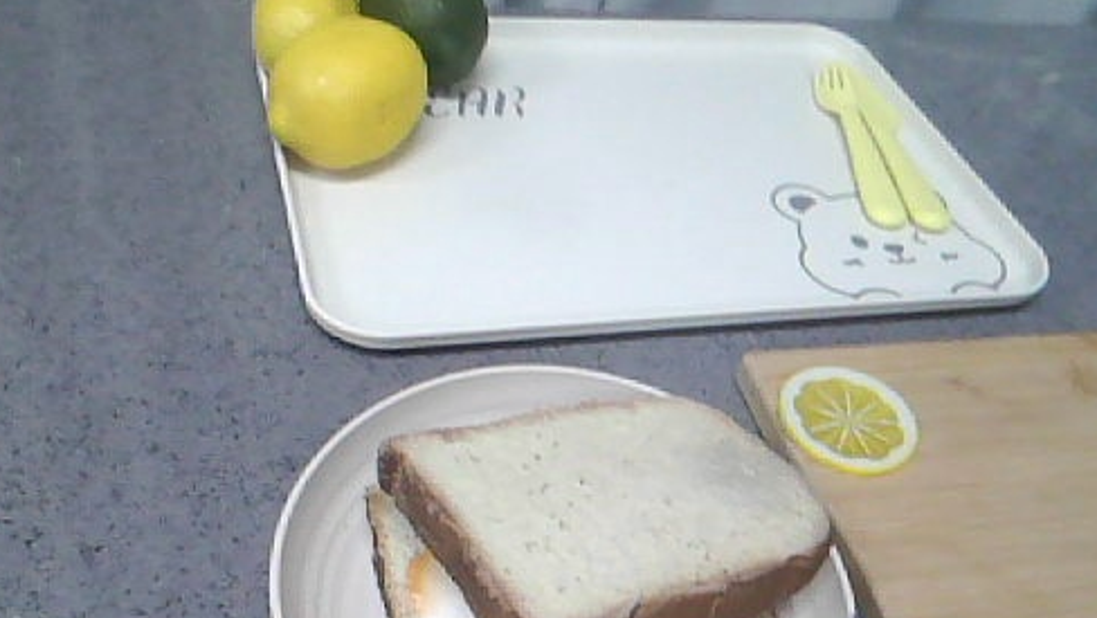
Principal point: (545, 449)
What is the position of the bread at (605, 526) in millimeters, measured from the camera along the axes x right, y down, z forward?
(19, 25, 354)
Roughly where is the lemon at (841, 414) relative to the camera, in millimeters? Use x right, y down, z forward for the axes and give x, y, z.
(125, -14, 465)
